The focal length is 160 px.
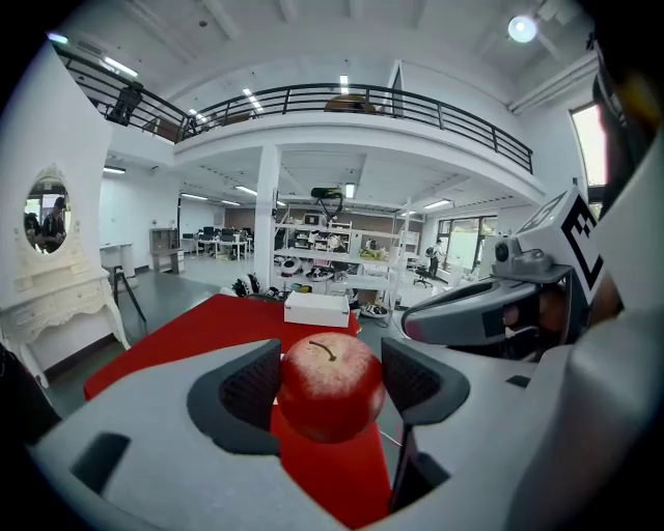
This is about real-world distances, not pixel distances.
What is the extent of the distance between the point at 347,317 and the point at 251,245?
701.6cm

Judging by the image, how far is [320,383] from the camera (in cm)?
7.1

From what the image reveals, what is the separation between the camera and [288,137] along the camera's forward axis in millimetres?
1883

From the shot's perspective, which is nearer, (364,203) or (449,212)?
(364,203)

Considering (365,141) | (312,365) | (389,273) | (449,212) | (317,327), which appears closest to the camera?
(312,365)

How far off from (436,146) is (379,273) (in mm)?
2381

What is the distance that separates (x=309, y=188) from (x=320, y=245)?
2246 millimetres

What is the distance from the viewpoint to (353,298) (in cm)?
243.7

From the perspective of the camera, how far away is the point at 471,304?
8.9 cm

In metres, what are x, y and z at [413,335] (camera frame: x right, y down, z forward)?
(0.068, 0.061, 0.117)

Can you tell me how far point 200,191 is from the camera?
4647mm

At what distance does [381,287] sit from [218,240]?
6242mm

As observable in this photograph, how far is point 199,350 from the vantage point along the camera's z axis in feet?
1.142

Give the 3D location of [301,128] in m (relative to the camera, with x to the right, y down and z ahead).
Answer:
(-0.449, -1.977, 1.837)

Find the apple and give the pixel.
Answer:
(329,386)

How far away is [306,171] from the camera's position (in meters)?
3.603

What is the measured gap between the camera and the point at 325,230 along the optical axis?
216.3cm

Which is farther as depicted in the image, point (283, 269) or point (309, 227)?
point (283, 269)
